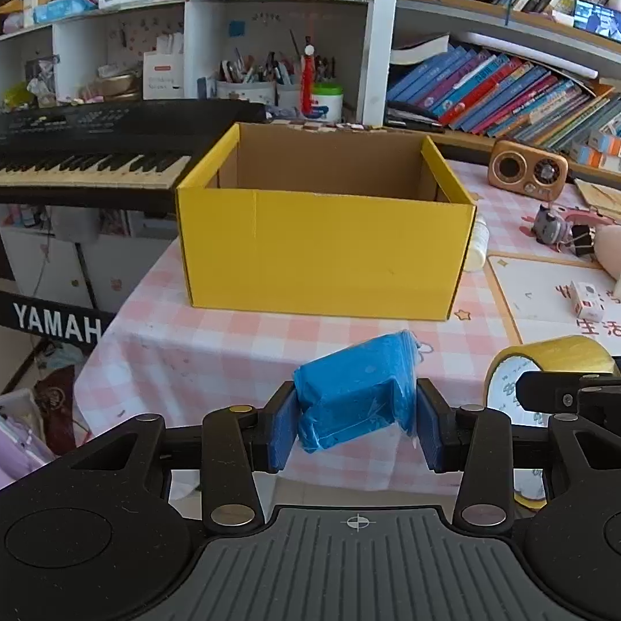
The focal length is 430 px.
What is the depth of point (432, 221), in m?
0.33
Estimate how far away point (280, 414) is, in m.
0.11
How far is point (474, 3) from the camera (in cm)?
65.5
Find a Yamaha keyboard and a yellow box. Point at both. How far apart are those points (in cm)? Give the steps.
Yamaha keyboard: pixel (105, 155), depth ≈ 64.5 cm
Yellow box: pixel (306, 222), depth ≈ 32.5 cm
Difference across the image ≈ 45.6 cm
Depth difference = 64.5 - 32.5 = 32.0 cm
Distance = sqrt(difference across the image^2 + depth difference^2) = sqrt(45.6^2 + 32.0^2) = 55.7 cm
